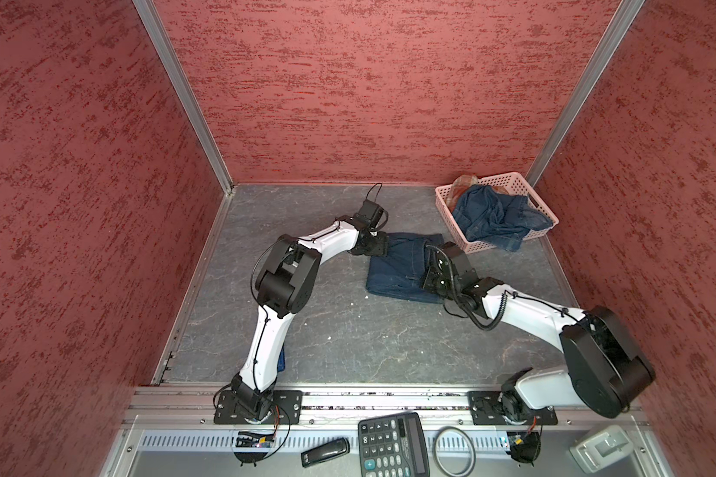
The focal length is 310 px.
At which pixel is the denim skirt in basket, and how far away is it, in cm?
(484, 213), 104.0 cm
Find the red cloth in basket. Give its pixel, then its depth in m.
(463, 181), 1.110 m
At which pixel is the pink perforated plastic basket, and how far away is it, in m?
(516, 185), 1.189 m
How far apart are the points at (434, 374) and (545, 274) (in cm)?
49.9
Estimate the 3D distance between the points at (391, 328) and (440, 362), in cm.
15.2
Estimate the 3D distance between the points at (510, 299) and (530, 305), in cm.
4.2
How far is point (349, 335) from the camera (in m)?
0.869
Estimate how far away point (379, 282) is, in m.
0.939
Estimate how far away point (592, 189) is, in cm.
93.3
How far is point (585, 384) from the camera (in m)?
0.462
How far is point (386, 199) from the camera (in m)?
1.201
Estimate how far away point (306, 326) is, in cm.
88.1
